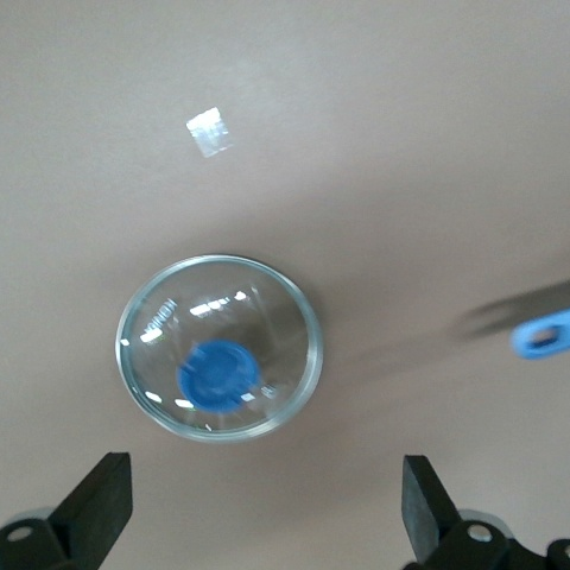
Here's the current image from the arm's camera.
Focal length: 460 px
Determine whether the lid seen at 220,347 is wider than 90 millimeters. Yes.
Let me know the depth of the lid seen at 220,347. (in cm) 37.2 centimeters or so.
